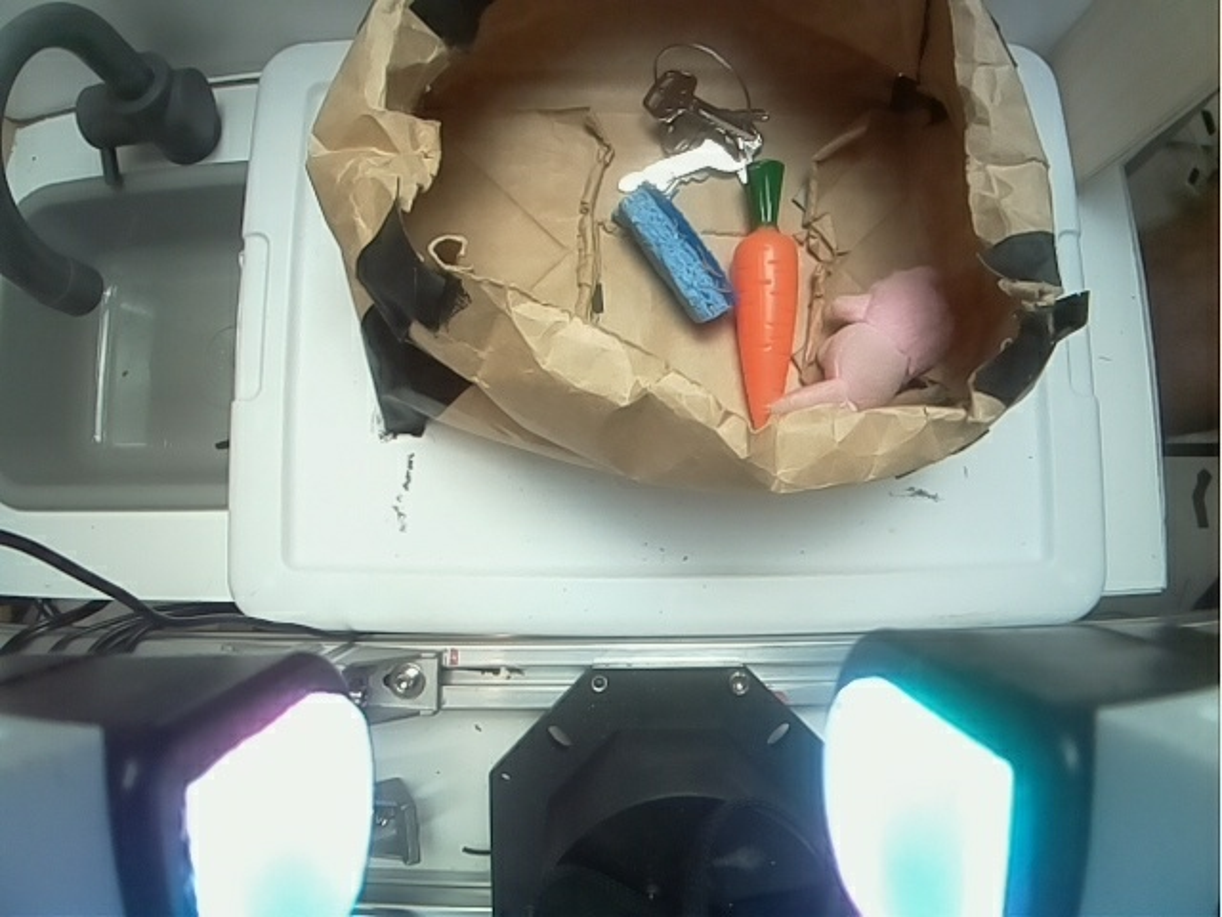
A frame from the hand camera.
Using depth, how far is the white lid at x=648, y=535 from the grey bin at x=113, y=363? Measured in 3D, the distance from the white lid to the grey bin is 0.303m.
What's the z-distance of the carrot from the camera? Measured from the camera, the carrot is 0.285m away.
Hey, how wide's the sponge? A gripper closing on the sponge needs an opening of about 0.024m.
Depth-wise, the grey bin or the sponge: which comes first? Between the grey bin and the sponge, the lens is nearest to the sponge.
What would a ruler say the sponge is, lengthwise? Physically, the sponge is about 0.073m in length.
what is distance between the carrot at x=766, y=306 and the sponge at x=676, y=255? The distance from the carrot to the sponge is 0.047m.
